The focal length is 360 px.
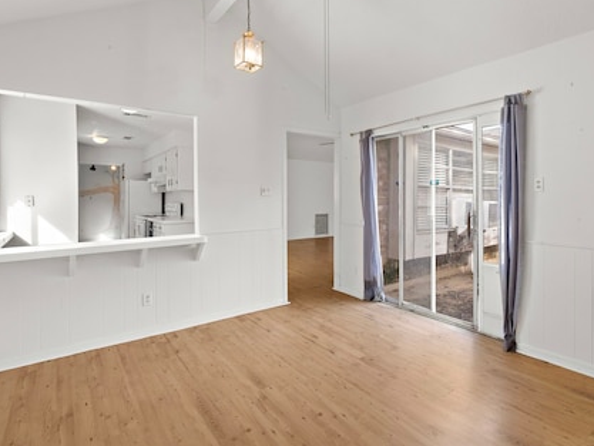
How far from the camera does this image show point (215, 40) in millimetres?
3844

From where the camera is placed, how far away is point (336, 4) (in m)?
3.12

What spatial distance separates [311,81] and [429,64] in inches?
64.4

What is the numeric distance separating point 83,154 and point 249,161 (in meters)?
3.56

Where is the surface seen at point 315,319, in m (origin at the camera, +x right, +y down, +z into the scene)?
(0.23, 1.02, 3.98)

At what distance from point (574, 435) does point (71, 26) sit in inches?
183

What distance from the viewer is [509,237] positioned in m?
2.89

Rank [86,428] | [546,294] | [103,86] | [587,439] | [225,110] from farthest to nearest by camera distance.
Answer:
[225,110], [103,86], [546,294], [86,428], [587,439]

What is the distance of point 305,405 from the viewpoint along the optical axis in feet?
7.99

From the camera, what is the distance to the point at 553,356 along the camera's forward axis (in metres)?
2.77

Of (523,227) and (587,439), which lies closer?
(587,439)

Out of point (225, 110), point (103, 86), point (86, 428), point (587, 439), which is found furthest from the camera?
point (225, 110)

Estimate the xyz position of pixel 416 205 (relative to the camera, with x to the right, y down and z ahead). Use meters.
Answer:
(1.44, -0.22, 4.11)

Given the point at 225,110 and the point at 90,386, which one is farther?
the point at 225,110

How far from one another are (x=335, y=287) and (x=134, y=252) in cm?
266

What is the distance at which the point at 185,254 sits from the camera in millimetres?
3909

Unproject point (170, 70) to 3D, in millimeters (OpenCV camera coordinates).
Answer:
(-1239, -1540, 3624)

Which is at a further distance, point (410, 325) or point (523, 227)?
point (410, 325)

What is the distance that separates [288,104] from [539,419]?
3.83 m

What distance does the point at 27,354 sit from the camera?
3.24 meters

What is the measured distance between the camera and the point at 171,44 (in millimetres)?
3609

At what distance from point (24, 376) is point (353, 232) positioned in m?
3.44

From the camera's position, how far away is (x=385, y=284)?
456 centimetres
